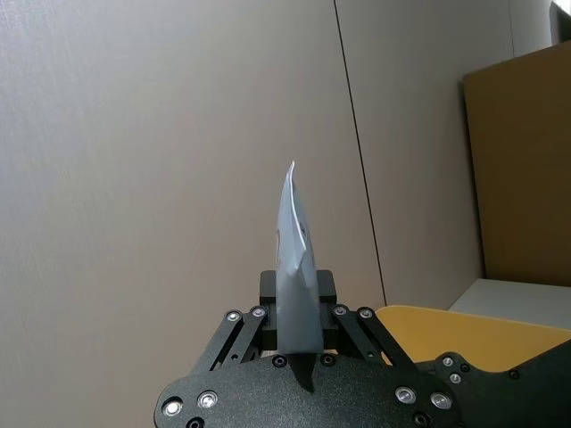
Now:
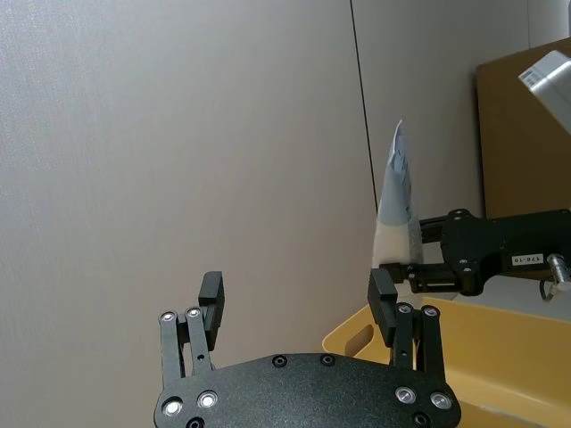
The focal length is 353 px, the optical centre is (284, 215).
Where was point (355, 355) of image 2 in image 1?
hidden
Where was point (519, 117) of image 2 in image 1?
[506, 124]
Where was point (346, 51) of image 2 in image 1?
[336, 64]
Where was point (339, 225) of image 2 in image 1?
[333, 236]
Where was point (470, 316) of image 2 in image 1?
[464, 324]
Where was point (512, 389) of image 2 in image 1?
hidden
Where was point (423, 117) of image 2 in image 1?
[413, 126]
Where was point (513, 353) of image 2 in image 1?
[506, 360]
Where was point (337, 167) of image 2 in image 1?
[330, 179]
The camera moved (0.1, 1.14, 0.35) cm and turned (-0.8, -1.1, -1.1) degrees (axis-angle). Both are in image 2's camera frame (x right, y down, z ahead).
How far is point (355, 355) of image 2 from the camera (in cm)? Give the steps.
Same point in image 1: hidden, so can't triangulate
Estimated depth ~ 54.0 cm
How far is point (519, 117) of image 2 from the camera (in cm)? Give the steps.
Same point in image 1: (506, 124)
Lens distortion: small
Without the rotation = (506, 124) rotated by (0.8, 1.1, 1.1) degrees = (518, 122)
Disparity in y = 122 - 117 = 5 px, too small to triangulate
Estimated depth ~ 76.3 cm
